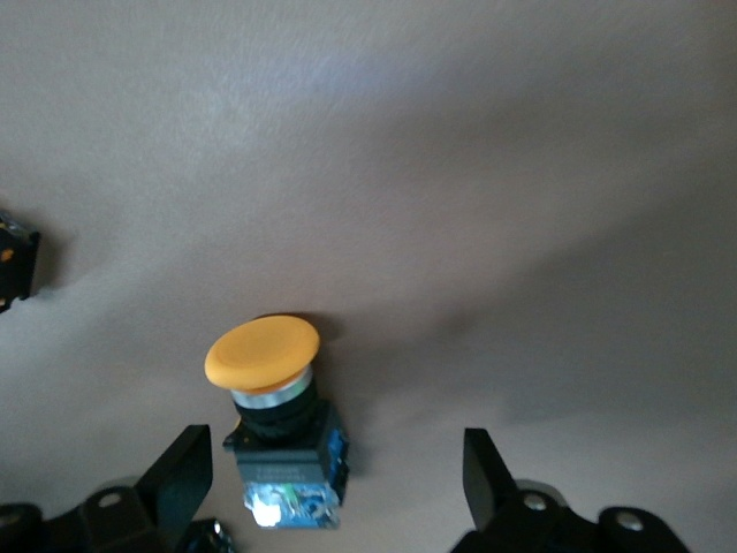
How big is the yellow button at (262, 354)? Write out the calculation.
Physical size ≈ 3.8 cm
Edges: (209, 377), (316, 332)
Size in pixels = √((316 − 209)² + (377 − 332)²) = 116 px
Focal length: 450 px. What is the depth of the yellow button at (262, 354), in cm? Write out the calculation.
Distance from the camera = focal length × physical size / size in pixels = 450 × 3.8 / 116 = 14.7 cm
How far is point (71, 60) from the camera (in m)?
0.142
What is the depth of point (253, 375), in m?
0.142
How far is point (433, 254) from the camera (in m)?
0.151
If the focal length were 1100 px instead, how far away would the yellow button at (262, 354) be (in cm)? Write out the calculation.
Distance from the camera = focal length × physical size / size in pixels = 1100 × 3.8 / 116 = 36.0 cm
